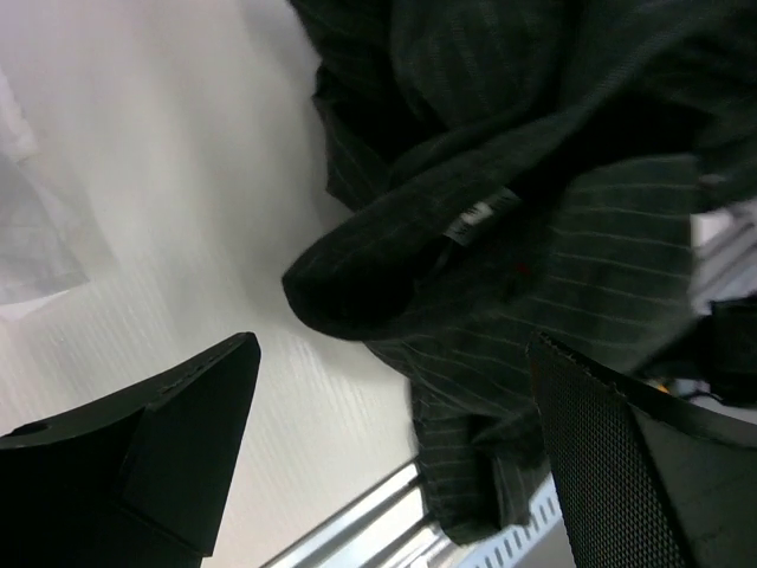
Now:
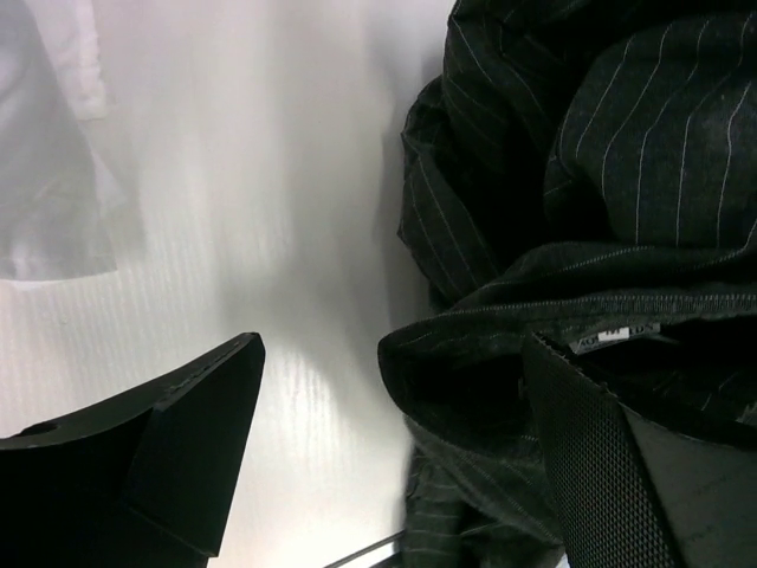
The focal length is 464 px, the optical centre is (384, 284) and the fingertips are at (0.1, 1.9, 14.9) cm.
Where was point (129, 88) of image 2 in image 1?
[52, 119]
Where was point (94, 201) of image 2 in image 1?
[49, 226]
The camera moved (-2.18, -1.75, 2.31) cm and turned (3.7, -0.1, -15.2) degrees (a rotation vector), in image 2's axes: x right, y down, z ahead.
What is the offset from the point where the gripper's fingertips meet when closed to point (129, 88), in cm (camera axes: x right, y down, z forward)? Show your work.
In image 1: (52, 119)
Lens distortion: small
With the camera's turn undone = (52, 119) rotated by (-3.7, 0.1, 15.2) degrees = (111, 74)
Disparity in x = 111 - 129 = -18 px
Pixels from centre = 111 - 384 = -273 px
Depth = (focal length * move right - pixels from centre * move ahead) / disparity = (464 * (-2.18) - (-273) * 2.31) / (-18) = (-1011.52 - (-630.63)) / (-18) = -380.89 / (-18) = 21.2 cm
Right of the camera ~ -11.9 cm
Down from the camera ~ -9.1 cm
From the fingertips = (right, down, depth) - fingertips = (-11.9, -9.1, 21.2) - (0.1, 1.9, 14.9) = (-12.0, -11.0, 6.3) cm
If I closed now, would that point be between the fingertips? no
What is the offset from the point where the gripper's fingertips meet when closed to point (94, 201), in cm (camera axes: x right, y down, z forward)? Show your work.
In image 1: (49, 226)
Lens distortion: small
With the camera's turn undone = (49, 226) rotated by (-3.7, 0.1, 15.2) degrees = (77, 172)
Disparity in y = 172 - 201 = -29 px
Pixels from centre = 172 - 284 = -112 px
Depth = (focal length * move down - pixels from centre * move ahead) / disparity = (464 * (-1.75) - (-112) * 2.31) / (-29) = (-812 - (-258.72)) / (-29) = -553.28 / (-29) = 19.1 cm
Right of the camera ~ -12.1 cm
Down from the camera ~ -3.5 cm
From the fingertips = (right, down, depth) - fingertips = (-12.1, -3.5, 19.1) - (0.1, 1.9, 14.9) = (-12.2, -5.4, 4.2) cm
If I closed now, would that point be between the fingertips? no
